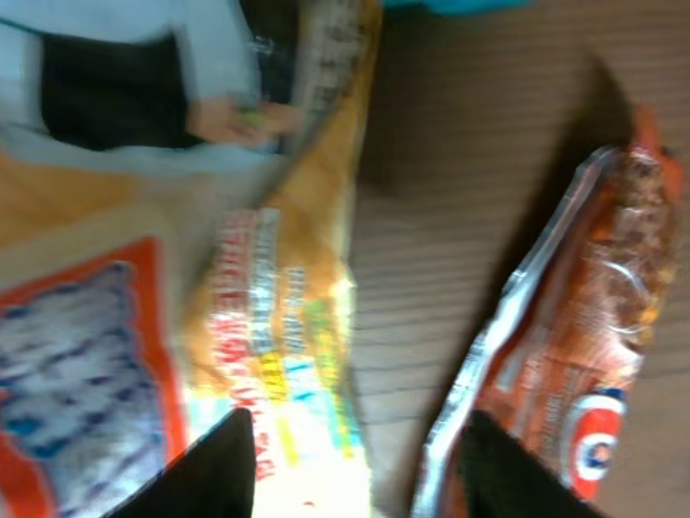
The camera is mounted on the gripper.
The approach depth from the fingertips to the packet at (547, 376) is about 44 mm.
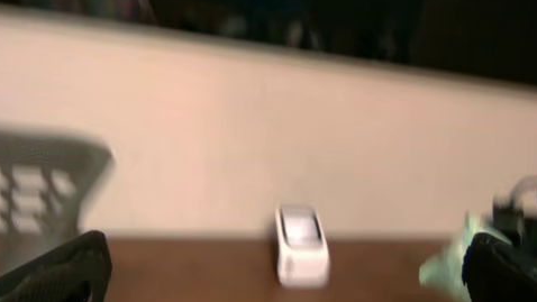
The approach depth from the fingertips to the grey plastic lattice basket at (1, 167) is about 237 mm.
